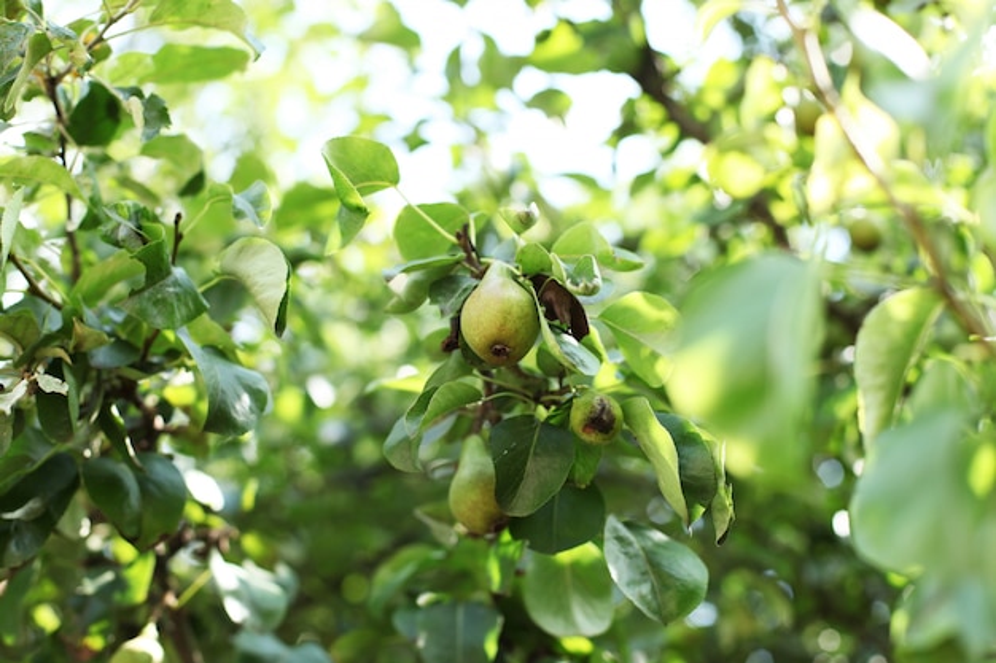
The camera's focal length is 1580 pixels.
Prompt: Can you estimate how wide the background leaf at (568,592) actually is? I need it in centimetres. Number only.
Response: 5.1

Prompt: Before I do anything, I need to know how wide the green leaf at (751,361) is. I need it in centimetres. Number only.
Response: 4.4

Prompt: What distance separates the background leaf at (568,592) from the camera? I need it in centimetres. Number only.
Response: 82.9

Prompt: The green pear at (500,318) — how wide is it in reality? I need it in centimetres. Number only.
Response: 4.5

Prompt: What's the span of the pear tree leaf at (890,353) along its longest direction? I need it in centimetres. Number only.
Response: 6.3

